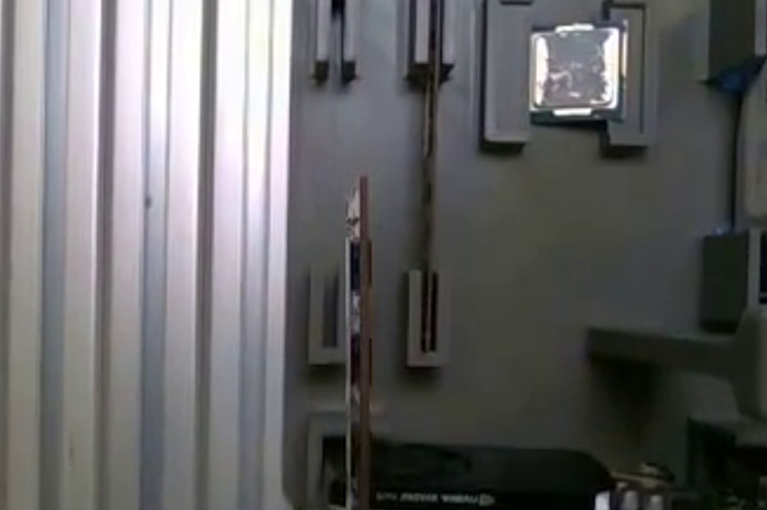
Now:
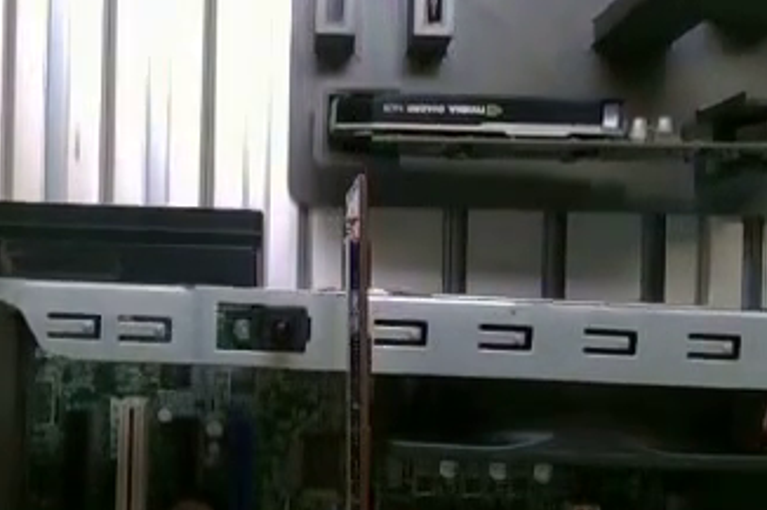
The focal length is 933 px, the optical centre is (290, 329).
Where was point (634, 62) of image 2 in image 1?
[626, 371]
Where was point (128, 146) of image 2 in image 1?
[122, 448]
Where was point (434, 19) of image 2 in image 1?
[427, 350]
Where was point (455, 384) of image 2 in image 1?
out of view
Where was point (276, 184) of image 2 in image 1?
[269, 487]
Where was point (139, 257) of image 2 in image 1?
out of view
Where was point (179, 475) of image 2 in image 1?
out of view
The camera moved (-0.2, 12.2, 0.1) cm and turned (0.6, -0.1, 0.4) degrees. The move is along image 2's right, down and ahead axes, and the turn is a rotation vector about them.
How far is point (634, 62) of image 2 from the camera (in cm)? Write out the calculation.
In image 1: (626, 371)
Lens distortion: small
Corrected for the turn = (626, 371) rotated by (-0.6, 0.1, -0.4) degrees = (628, 378)
Parallax in y = 378 - 62 = 316 px
Pixels from centre = 378 - 329 = 49 px
Depth = (focal length * move down - pixels from centre * move ahead) / parallax = (933 * 12.2 - 49 * 0.1) / 316 = (11382.6 - 4.9) / 316 = 11377.7 / 316 = 36.0 cm
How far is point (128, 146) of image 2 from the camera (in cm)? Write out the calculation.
In image 1: (122, 448)
Lens distortion: small
Corrected for the turn = (122, 448) rotated by (-0.6, 0.1, -0.4) degrees = (124, 459)
Parallax in y = 459 - 146 = 313 px
Pixels from centre = 459 - 329 = 130 px
Depth = (focal length * move down - pixels from centre * move ahead) / parallax = (933 * 12.2 - 130 * 0.1) / 313 = (11382.6 - 13) / 313 = 11369.6 / 313 = 36.3 cm
